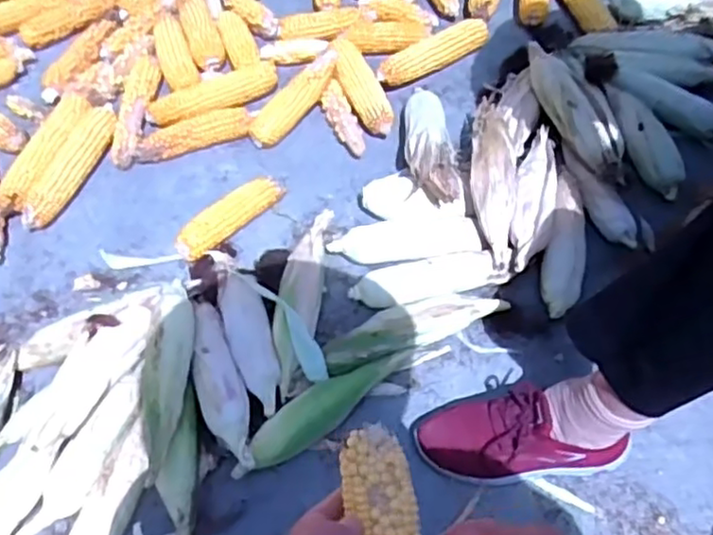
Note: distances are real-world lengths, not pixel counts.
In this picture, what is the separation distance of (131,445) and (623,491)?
0.554 m

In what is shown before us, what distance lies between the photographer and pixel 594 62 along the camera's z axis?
1.002 m

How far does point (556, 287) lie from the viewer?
0.843 m

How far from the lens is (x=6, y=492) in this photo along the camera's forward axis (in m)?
0.749

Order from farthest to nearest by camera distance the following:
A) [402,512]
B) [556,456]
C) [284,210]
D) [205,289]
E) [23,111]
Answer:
1. [23,111]
2. [284,210]
3. [205,289]
4. [556,456]
5. [402,512]

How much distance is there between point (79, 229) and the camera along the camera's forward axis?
975 millimetres

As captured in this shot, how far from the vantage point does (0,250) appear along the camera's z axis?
0.951 m

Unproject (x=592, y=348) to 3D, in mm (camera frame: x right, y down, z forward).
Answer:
(216, 74, 624)

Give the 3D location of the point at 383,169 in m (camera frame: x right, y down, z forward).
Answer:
(0.040, -0.144, 1.007)

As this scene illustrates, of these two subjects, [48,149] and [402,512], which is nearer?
[402,512]

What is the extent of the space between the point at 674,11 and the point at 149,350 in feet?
3.131

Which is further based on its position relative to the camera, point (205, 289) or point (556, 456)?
point (205, 289)

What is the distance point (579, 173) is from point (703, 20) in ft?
1.242

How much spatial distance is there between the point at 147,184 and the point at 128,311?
0.255m

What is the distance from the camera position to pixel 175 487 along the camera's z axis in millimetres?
740

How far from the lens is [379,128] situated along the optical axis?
39.72 inches

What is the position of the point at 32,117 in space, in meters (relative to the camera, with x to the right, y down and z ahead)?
(-0.509, -0.236, 1.074)

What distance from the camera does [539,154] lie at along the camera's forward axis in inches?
37.07

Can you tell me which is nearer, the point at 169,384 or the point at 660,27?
the point at 169,384

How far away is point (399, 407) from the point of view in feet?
2.691

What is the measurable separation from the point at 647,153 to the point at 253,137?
0.564m

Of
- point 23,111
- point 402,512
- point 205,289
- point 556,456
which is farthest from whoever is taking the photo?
point 23,111

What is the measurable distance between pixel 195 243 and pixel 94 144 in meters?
0.256
